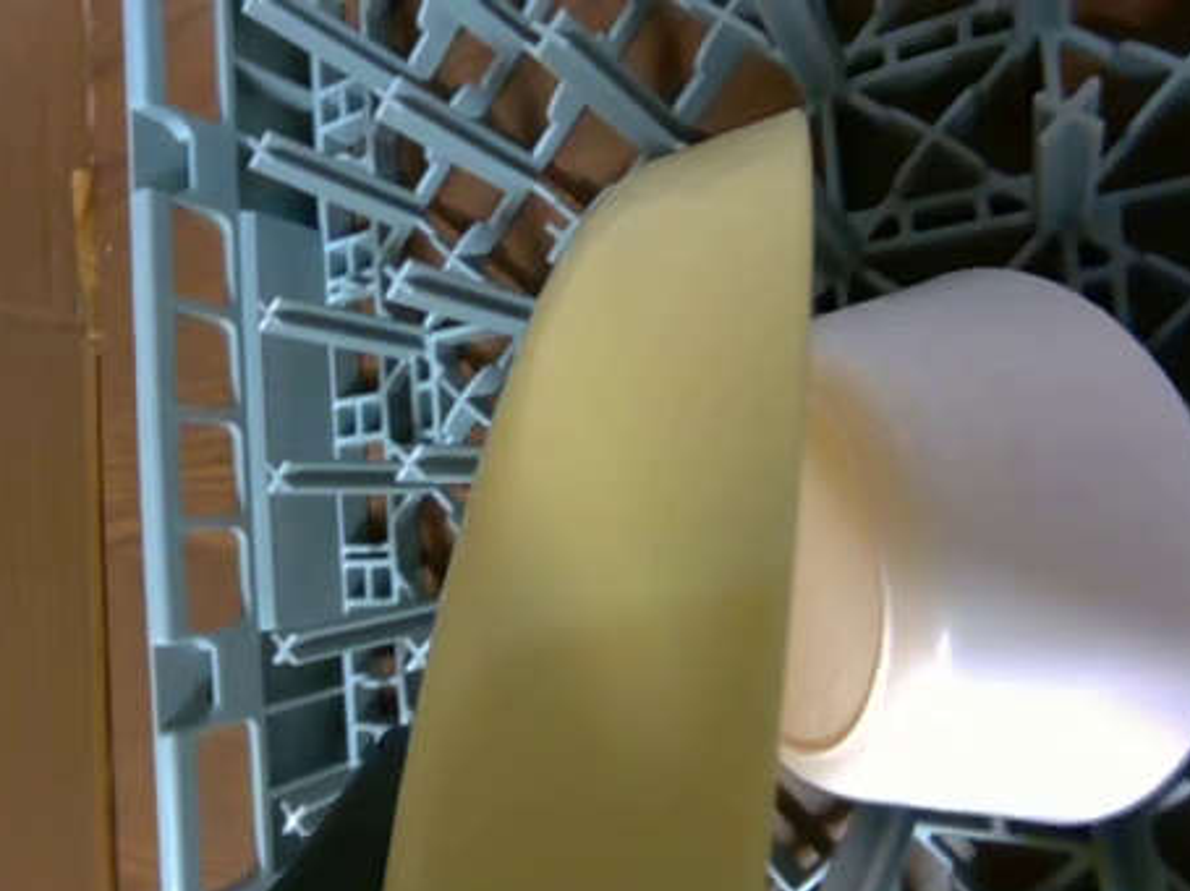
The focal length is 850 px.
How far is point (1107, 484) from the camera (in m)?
0.133
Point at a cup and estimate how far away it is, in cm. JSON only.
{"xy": [1013, 597], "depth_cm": 13.4}
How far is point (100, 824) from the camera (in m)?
0.470
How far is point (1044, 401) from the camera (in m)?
0.140
